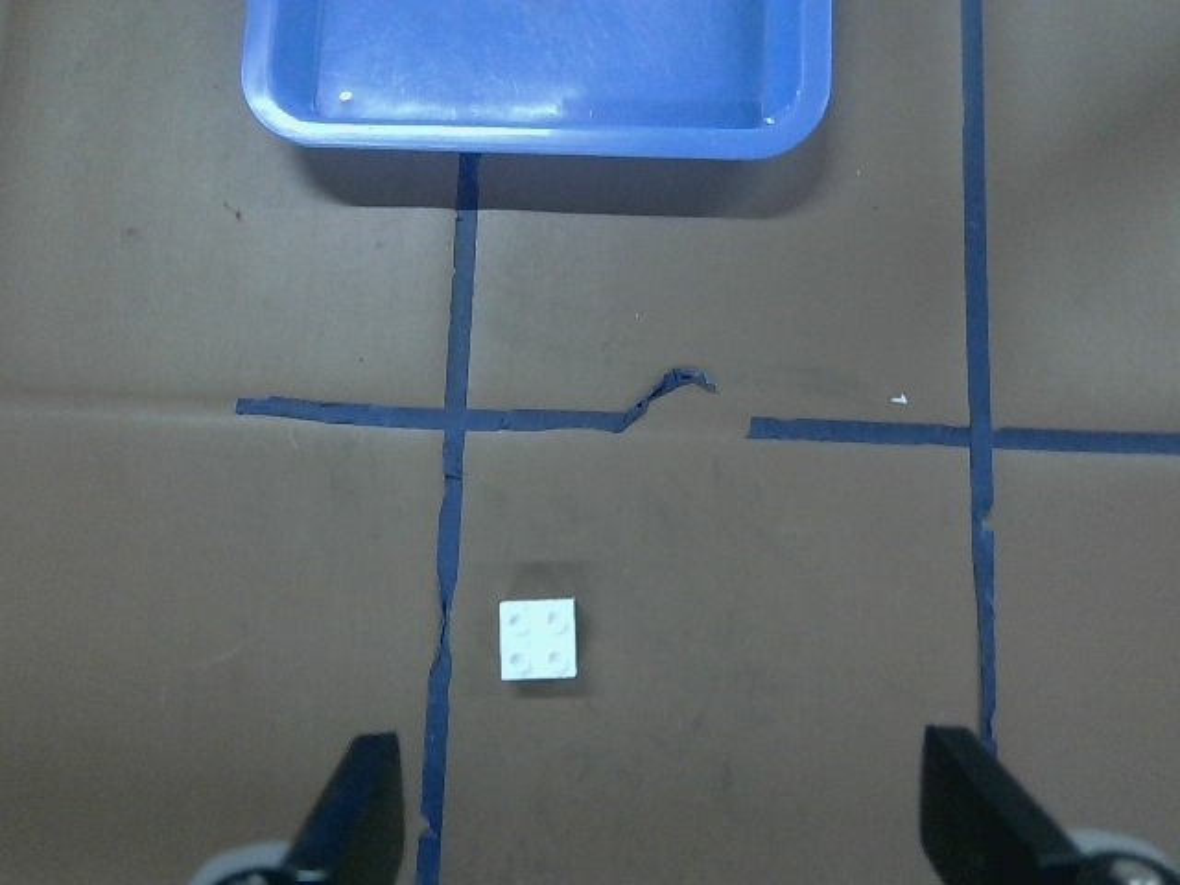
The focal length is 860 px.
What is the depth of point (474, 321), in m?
0.399
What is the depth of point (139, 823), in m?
0.372
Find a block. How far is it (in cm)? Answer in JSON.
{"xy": [539, 627], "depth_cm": 35.9}
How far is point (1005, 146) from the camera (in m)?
0.404
